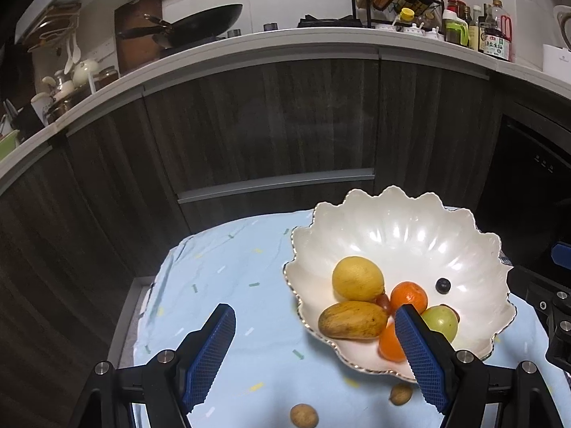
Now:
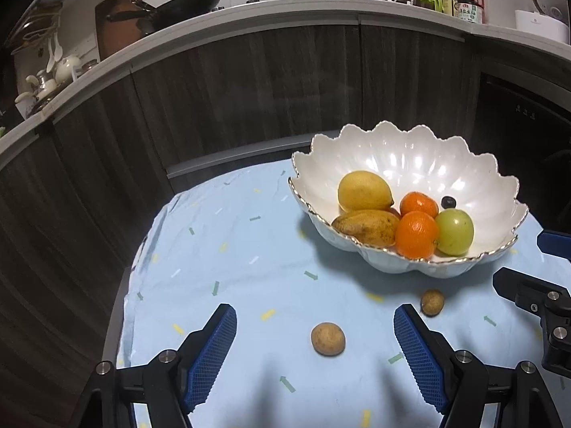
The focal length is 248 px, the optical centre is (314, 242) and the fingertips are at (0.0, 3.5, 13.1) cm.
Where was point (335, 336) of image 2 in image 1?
[309, 418]
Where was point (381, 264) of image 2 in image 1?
[357, 364]
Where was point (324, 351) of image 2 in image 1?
[299, 426]
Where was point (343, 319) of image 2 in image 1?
[319, 401]
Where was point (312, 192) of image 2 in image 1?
[308, 269]
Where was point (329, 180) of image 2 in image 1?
[329, 254]
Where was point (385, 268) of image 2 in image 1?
[361, 368]
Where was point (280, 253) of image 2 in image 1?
[273, 329]
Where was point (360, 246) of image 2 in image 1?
[337, 351]
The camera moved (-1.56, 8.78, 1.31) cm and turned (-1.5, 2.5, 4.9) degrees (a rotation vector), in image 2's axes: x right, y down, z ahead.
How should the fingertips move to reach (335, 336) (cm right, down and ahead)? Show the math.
Same point in image 1: (309, 418)
Lens distortion: too large to triangulate
Estimated depth ≈ 17.9 cm
Right of the camera ≈ 1.6 cm
Down from the camera ≈ 7.2 cm
From the fingertips = (right, down, depth) − fingertips = (1.6, 7.2, 17.9) − (0.0, 3.5, 13.1) = (1.6, 3.7, 4.8) cm
Is that point where the fingertips would close? no
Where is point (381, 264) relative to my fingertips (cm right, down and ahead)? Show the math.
Same point in image 1: (357, 364)
Lens distortion: too large to triangulate
Estimated depth ≈ 19.3 cm
Right of the camera = (x − centre x) × depth ÷ focal length = (381 − 314) × 19.3 ÷ 248 = 5.2 cm
Down from the camera = (y − centre y) × depth ÷ focal length = (264 − 242) × 19.3 ÷ 248 = 1.7 cm
From the fingertips = (right, down, depth) − fingertips = (5.2, 1.7, 19.3) − (0.0, 3.5, 13.1) = (5.2, -1.8, 6.2) cm
Is that point where the fingertips would close? no
